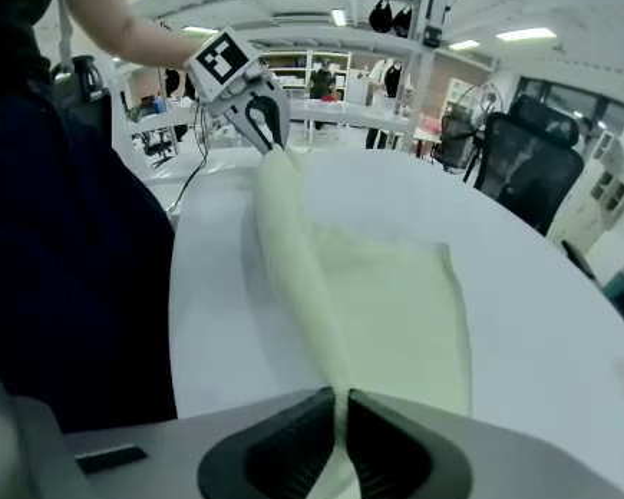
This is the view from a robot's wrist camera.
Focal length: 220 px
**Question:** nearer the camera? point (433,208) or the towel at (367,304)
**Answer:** towel at (367,304)

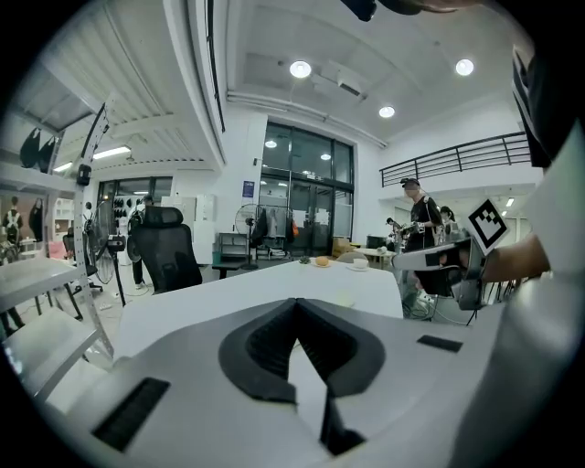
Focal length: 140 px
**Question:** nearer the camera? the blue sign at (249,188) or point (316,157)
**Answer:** blue sign at (249,188)

